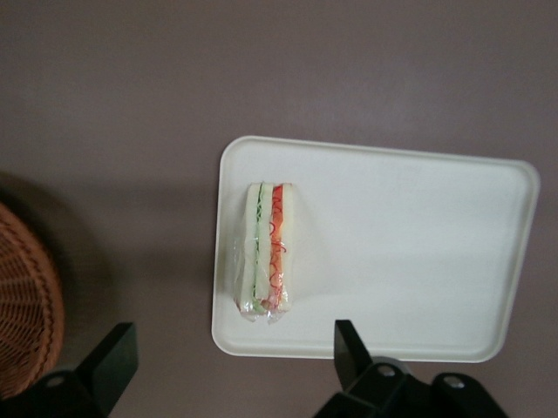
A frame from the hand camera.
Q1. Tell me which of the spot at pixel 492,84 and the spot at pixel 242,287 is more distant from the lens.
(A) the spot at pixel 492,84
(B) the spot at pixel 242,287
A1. A

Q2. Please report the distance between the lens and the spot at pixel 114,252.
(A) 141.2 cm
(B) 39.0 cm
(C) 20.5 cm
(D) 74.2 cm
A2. B

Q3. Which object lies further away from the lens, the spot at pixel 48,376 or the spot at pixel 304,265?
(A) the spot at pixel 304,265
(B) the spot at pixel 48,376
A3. A

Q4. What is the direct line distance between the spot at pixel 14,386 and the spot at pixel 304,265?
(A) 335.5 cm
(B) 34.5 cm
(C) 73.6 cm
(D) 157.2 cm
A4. B

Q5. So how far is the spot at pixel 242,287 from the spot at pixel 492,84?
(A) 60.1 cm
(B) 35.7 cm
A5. B

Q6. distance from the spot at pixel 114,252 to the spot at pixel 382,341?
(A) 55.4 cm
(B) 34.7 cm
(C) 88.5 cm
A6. B

